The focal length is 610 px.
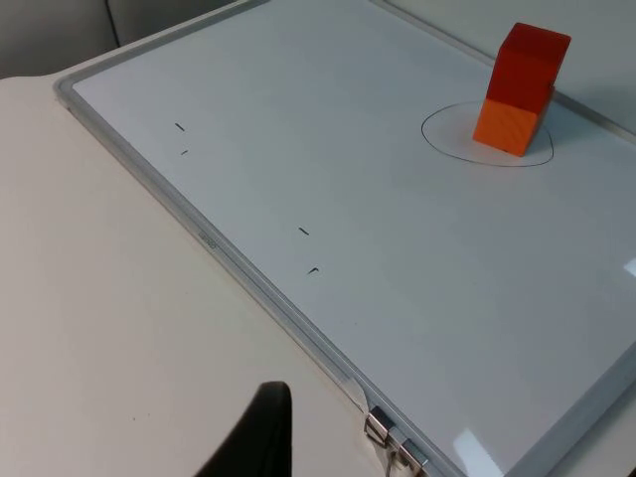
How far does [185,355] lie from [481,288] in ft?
0.76

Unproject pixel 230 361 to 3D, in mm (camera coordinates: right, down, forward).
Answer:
(-66, 81, 442)

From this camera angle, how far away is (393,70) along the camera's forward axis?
66.9 cm

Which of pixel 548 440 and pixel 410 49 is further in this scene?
pixel 410 49

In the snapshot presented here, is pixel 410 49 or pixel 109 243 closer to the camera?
pixel 109 243

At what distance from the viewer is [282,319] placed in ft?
1.51

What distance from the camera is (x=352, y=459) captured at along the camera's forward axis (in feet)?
1.29

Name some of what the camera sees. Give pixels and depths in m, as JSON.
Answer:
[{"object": "orange cube", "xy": [509, 125], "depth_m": 0.557}, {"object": "red cube", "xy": [531, 62], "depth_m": 0.507}]

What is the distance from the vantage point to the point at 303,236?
513 mm

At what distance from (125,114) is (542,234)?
1.370 feet

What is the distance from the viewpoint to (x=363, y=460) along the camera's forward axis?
39.3cm

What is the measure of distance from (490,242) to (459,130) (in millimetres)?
146

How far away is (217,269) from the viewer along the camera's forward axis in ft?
1.63

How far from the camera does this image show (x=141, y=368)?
1.444 feet

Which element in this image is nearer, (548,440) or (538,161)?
(548,440)

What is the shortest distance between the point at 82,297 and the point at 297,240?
0.575 feet

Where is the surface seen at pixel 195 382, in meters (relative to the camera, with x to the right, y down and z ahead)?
(-0.089, 0.094, 0.432)

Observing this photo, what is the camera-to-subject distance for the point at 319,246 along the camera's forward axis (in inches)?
19.86
